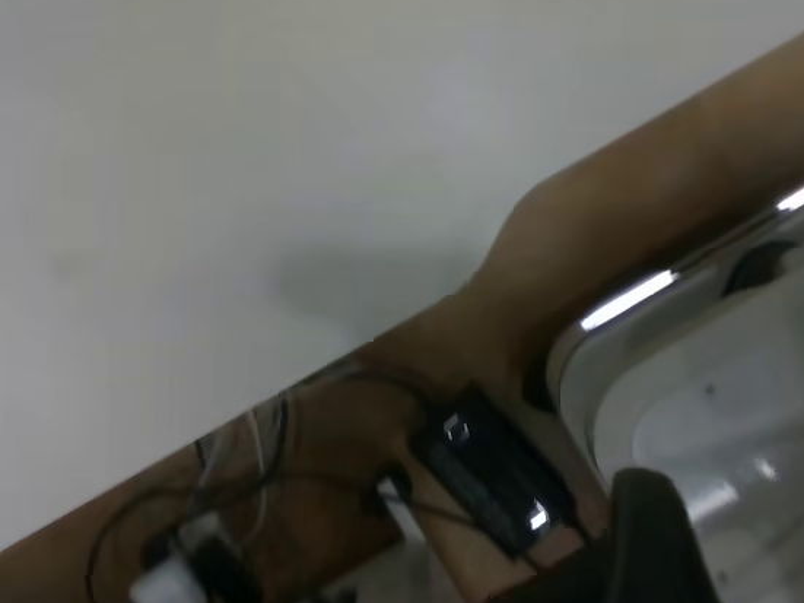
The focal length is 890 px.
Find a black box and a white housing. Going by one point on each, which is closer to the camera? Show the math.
Black box: at (496, 472), depth ≈ 133.1 cm
White housing: at (758, 378), depth ≈ 73.9 cm
Compare the depths: 73.9 < 133.1
Closer: white housing
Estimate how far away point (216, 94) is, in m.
0.411
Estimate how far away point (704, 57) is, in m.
0.424
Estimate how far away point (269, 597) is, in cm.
133.0
